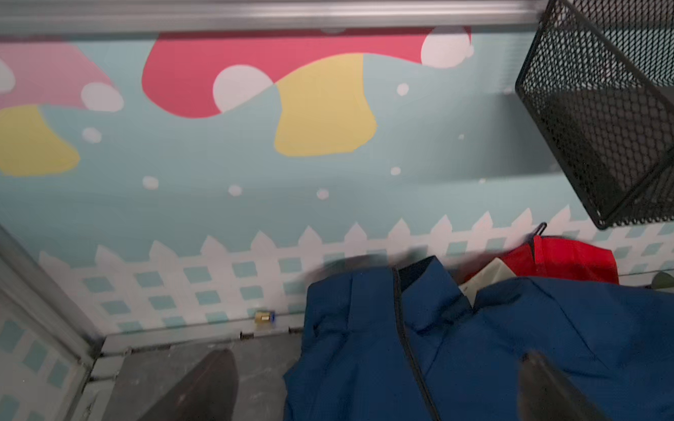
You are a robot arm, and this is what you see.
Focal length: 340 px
the surface at (257,226) vs the surface at (365,111) farther: The surface at (257,226)
the surface at (190,60) vs the surface at (448,129) farther: The surface at (448,129)
the surface at (44,28) vs the surface at (128,408) farther: The surface at (128,408)
distance from the surface at (257,226) to the surface at (128,408): 26.6 centimeters
d(the surface at (38,41), the surface at (448,129)): 35.8 centimeters
